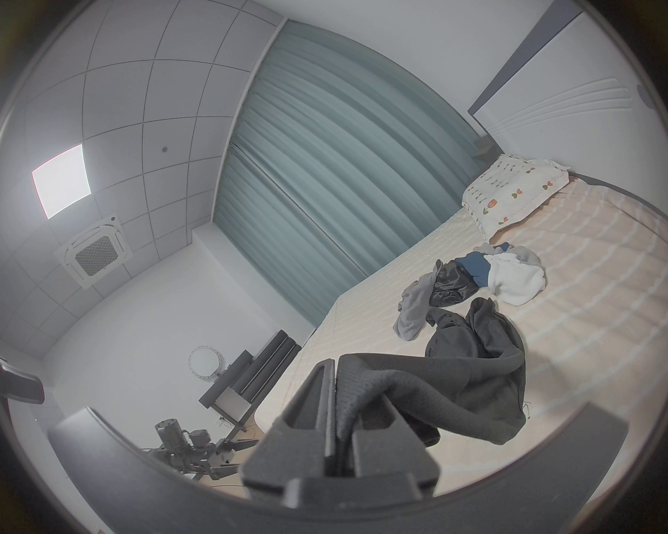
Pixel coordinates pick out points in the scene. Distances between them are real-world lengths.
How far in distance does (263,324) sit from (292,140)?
2.820 meters

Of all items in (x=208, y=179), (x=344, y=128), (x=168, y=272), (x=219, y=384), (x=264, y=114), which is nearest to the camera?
(x=344, y=128)

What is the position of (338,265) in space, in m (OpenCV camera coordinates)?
(0.060, -0.026, 2.209)

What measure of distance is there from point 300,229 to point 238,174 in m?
1.252

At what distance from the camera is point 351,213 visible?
1787mm

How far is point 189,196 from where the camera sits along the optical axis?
2122 millimetres

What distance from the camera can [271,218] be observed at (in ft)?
7.566

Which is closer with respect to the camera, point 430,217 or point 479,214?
point 479,214

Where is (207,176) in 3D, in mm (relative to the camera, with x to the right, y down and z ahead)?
(-1847, -1338, 2149)

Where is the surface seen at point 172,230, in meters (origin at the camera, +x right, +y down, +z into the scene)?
(-2.592, -0.588, 2.263)

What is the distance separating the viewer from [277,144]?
1.720m

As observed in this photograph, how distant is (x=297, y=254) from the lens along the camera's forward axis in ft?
7.972

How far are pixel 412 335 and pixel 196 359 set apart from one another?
3.063 meters

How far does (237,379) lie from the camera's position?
2134 millimetres

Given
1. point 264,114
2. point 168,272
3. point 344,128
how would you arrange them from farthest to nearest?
point 168,272 > point 264,114 > point 344,128

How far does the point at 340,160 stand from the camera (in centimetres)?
155.1

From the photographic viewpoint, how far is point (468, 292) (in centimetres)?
48.9

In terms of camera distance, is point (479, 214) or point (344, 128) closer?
point (479, 214)

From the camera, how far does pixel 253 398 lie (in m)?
2.072

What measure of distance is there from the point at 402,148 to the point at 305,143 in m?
0.946

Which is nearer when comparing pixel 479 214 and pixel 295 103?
pixel 479 214

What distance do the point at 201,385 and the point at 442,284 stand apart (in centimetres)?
322.7

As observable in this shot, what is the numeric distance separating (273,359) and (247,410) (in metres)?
0.880
